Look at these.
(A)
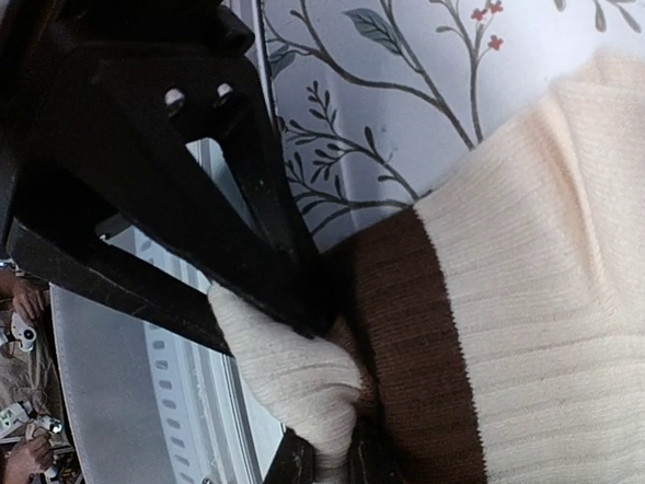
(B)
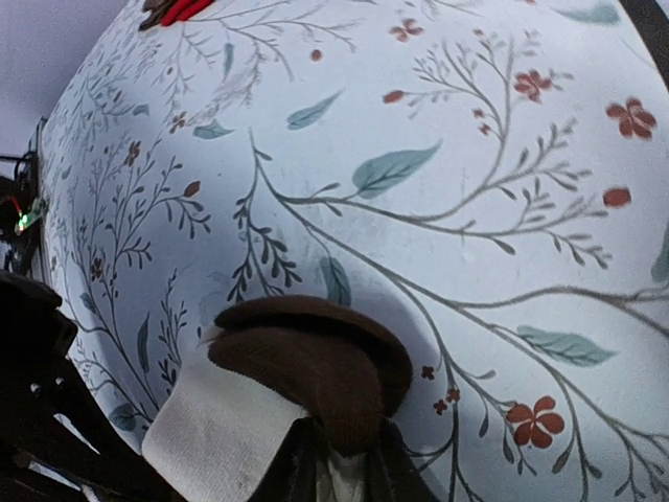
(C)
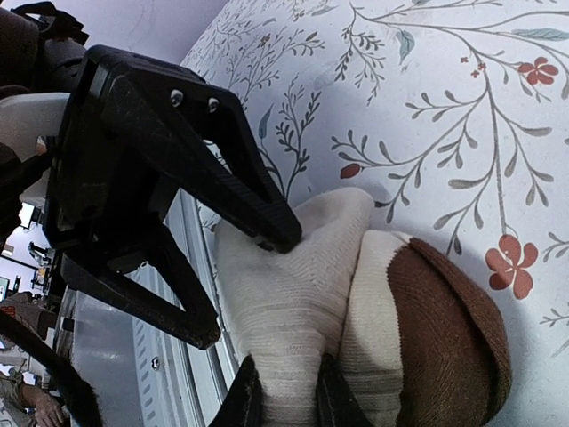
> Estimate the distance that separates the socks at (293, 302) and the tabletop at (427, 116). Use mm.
88 millimeters
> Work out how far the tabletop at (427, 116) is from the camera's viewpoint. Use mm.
109 millimeters
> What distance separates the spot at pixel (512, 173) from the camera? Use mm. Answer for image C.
78 millimeters
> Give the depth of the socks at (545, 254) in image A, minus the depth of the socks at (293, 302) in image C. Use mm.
-23 millimeters
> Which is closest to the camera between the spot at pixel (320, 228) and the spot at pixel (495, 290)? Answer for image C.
the spot at pixel (495, 290)
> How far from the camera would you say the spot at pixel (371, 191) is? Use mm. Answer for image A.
101 millimeters
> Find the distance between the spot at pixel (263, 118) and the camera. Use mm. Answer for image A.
97 millimeters
